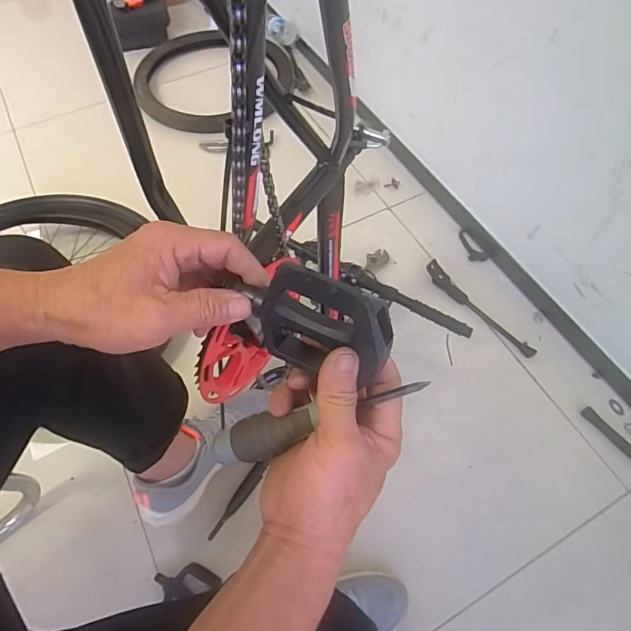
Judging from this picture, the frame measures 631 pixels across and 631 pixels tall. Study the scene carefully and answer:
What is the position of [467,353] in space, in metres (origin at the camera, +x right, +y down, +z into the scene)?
(0.319, 0.079, 0.955)

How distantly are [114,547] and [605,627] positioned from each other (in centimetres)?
78.5

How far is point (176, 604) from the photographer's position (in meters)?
0.323

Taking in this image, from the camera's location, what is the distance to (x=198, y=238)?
296 millimetres

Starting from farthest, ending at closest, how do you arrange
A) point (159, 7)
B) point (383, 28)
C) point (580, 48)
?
1. point (159, 7)
2. point (383, 28)
3. point (580, 48)

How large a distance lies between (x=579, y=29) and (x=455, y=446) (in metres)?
0.715

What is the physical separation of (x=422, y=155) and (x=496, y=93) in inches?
10.48

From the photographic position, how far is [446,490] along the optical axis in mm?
809

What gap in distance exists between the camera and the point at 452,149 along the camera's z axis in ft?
3.390

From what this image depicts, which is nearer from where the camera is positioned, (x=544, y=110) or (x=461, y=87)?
(x=544, y=110)

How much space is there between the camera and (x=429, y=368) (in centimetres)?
95.9

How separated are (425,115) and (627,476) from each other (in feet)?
2.783

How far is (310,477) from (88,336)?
15.7 cm

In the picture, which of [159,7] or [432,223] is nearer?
[432,223]

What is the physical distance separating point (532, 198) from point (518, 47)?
10.47 inches

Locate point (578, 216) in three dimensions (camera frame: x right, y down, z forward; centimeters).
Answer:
(47.0, -17.7, 81.4)

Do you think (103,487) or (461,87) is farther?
(461,87)

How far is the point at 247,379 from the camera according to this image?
506mm

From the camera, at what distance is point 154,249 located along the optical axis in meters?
0.276

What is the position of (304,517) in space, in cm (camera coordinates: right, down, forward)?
(-0.6, 11.8, 26.7)

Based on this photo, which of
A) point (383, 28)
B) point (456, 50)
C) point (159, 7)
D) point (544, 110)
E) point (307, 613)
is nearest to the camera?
point (307, 613)

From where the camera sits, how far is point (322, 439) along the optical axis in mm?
270

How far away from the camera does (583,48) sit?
0.700 m
